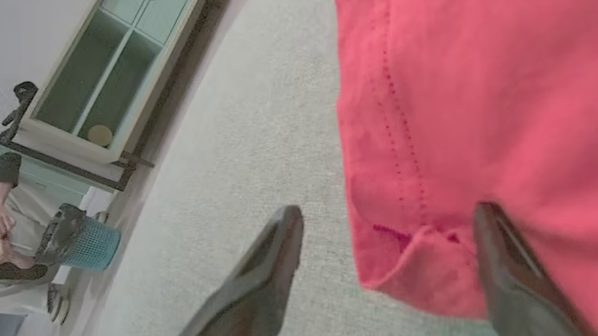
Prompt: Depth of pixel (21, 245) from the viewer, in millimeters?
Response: 1803 mm

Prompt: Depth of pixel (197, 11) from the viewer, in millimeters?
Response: 2308 mm

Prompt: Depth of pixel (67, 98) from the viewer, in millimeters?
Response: 1951 mm

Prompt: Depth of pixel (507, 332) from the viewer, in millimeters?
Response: 74 mm

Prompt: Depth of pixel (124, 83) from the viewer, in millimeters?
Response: 2082 mm

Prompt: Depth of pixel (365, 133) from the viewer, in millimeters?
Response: 109 mm

